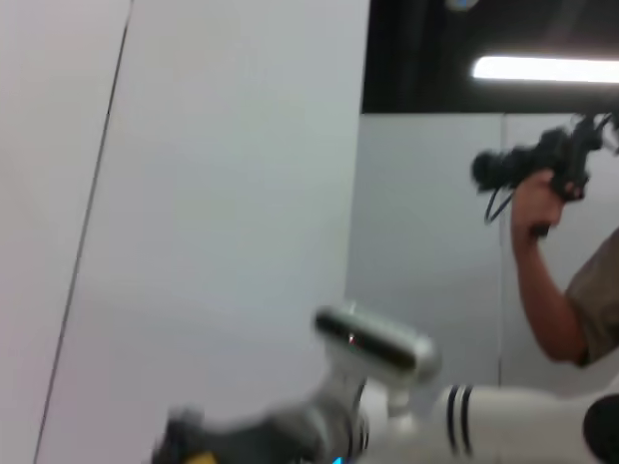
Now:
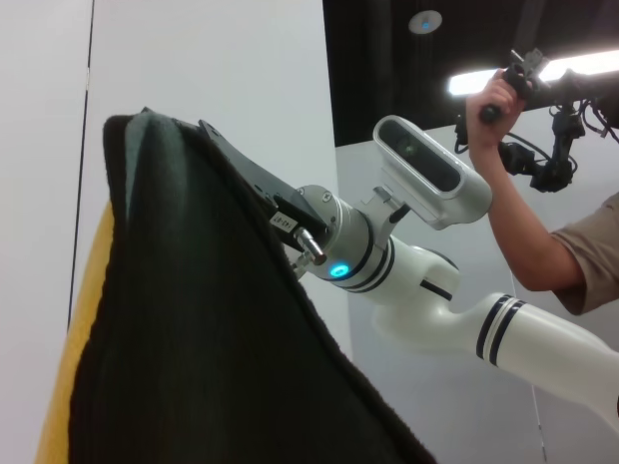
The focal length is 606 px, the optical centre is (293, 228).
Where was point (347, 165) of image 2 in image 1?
[366, 140]
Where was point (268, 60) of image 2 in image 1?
[309, 34]
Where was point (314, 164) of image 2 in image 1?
[340, 145]
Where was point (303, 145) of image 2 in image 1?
[331, 124]
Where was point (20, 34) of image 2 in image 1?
out of view
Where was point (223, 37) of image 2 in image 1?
[268, 4]
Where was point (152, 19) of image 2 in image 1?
out of view
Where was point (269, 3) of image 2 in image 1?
out of view
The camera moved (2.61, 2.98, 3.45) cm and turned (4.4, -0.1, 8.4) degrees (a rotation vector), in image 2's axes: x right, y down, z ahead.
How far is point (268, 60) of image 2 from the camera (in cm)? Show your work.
Same point in image 1: (309, 34)
Lens distortion: small
With the camera's turn undone = (309, 34) rotated by (-4.4, 0.1, -8.4) degrees = (285, 84)
Shift in y = 84 − 60 = 24 px
Pixels from centre = 84 − 228 = -144 px
Depth = (focal length × move down − pixels from centre × move ahead) ÷ shift = (606 × 2.98 − (-144) × 3.45) ÷ 24 = (1805.88 − (-496.8)) ÷ 24 = 2302.68 ÷ 24 = 95.9 cm
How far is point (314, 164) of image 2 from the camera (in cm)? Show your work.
Same point in image 1: (340, 145)
Lens distortion: small
With the camera's turn undone = (340, 145) rotated by (-4.4, 0.1, -8.4) degrees = (332, 186)
Shift in y = 186 − 164 = 22 px
Pixels from centre = 186 − 228 = -42 px
Depth = (focal length × move down − pixels from centre × move ahead) ÷ shift = (606 × 2.98 − (-42) × 3.45) ÷ 22 = (1805.88 − (-144.9)) ÷ 22 = 1950.78 ÷ 22 = 88.7 cm
